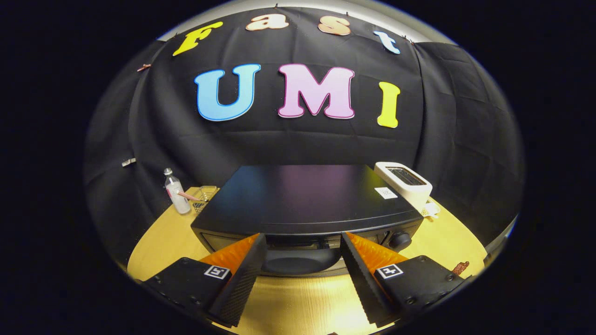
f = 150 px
The toaster oven at pixel [302, 198] or the pop-up toaster at pixel [406, 184], which one's closer?
Answer:
the toaster oven
If I'm looking through this camera, how far away is the bottle at pixel [172, 190]?
Answer:
roughly 34.8 cm
Range to the spot at [396, 171]?
Answer:
roughly 40.6 cm
Can you measure the spot at [199, 166] to the pop-up toaster at pixel [406, 184]?
Answer:
roughly 83.6 cm
Quick one: depth of the spot at [269, 163]?
Answer:
roughly 69.9 cm
Which is the closer of the two, the spot at [292, 245] or the spot at [350, 94]?
Answer:
the spot at [292, 245]
